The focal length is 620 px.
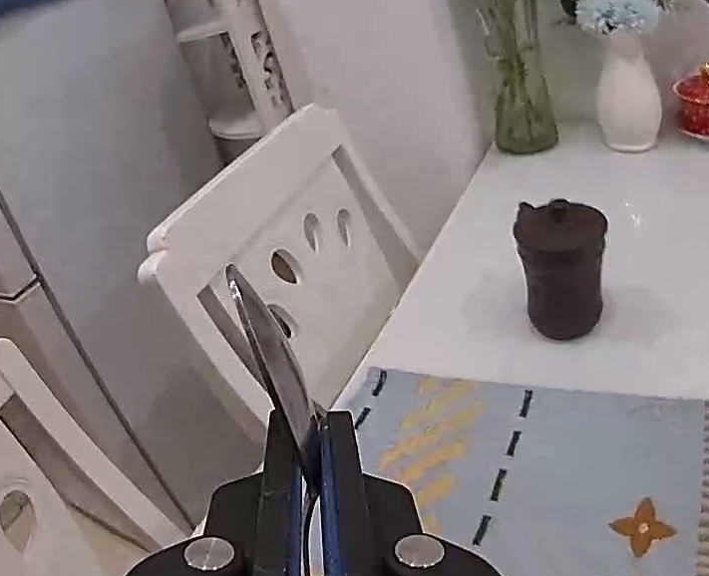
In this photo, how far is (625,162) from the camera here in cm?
77.1

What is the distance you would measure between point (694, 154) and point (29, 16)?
1.012 m

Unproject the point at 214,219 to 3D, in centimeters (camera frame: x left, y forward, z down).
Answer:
(12.9, 55.8, -6.3)

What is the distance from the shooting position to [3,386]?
445 millimetres

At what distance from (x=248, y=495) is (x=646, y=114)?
0.827 metres

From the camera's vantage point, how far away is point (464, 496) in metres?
0.408

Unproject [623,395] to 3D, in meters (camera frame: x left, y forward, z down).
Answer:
(-0.213, 0.447, 0.084)

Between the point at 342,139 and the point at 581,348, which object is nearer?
the point at 581,348

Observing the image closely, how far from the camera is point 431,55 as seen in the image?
768 millimetres

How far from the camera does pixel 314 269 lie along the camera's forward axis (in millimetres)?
674

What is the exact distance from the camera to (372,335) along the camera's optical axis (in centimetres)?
71.7

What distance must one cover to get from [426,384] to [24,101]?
2.453 ft

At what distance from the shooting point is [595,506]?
371 mm

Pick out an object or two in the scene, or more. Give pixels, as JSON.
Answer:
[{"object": "spoon", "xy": [277, 357]}]

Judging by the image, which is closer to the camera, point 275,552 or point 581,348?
point 275,552

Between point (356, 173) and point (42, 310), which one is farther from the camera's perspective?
point (42, 310)

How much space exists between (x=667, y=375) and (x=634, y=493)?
12.2cm

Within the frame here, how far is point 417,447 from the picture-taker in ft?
1.502
